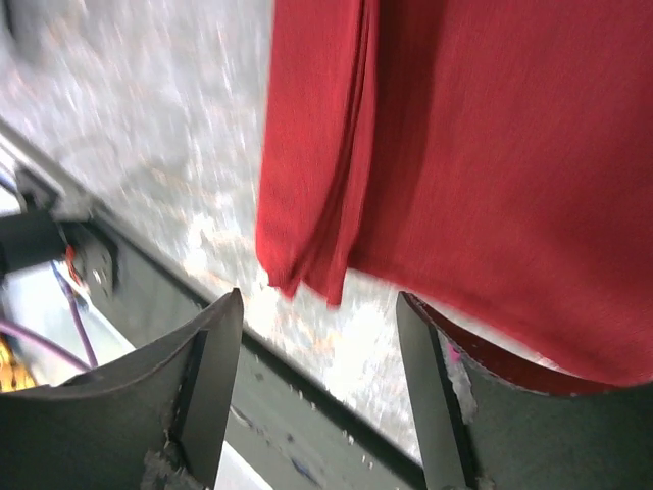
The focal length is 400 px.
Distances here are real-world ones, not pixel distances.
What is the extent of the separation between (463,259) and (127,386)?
14.0 centimetres

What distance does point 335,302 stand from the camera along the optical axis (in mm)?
223

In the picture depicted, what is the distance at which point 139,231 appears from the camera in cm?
34.2

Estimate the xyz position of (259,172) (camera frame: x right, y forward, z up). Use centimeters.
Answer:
(-3.8, 23.6, 4.4)

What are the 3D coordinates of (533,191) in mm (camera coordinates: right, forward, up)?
(78, 149, 21)

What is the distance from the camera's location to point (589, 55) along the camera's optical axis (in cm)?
12.9

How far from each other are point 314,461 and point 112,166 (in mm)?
287

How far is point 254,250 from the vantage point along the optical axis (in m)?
0.260

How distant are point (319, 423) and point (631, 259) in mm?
210

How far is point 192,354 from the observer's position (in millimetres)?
92

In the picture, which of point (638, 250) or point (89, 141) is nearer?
point (638, 250)

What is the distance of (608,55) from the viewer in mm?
126

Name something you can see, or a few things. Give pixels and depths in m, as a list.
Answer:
- napkin (490, 153): 0.152 m

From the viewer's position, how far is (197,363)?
0.310 ft

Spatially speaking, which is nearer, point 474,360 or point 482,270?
point 474,360

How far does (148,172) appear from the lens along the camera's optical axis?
1.006ft

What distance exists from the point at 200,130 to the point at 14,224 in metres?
0.247

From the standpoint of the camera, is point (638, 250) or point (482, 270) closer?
point (638, 250)
